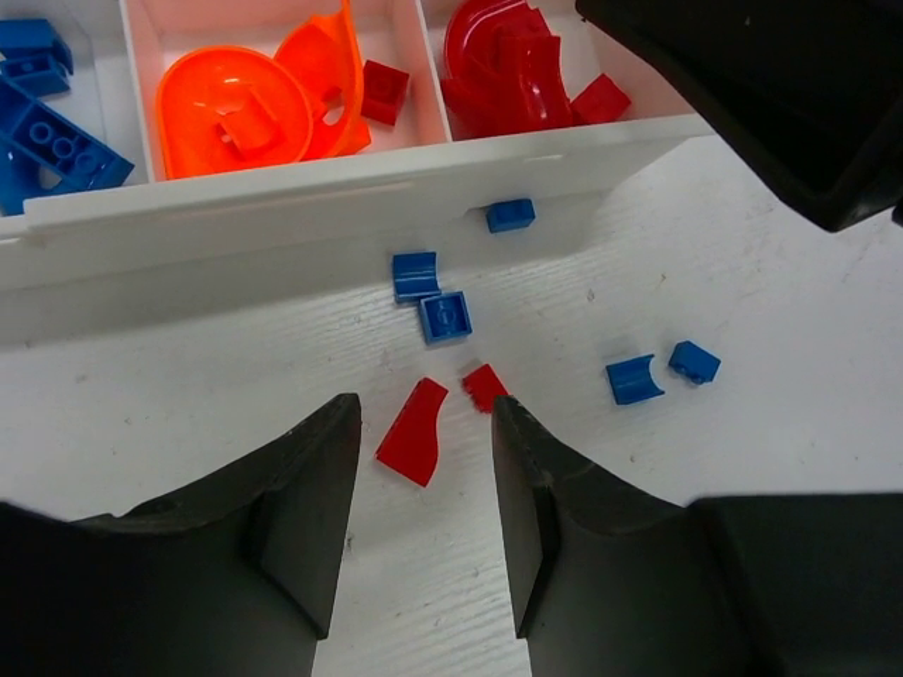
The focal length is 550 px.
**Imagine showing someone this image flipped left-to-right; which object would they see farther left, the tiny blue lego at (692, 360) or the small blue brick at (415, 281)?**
the tiny blue lego

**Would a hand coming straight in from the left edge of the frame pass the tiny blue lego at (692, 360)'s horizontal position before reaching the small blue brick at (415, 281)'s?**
no

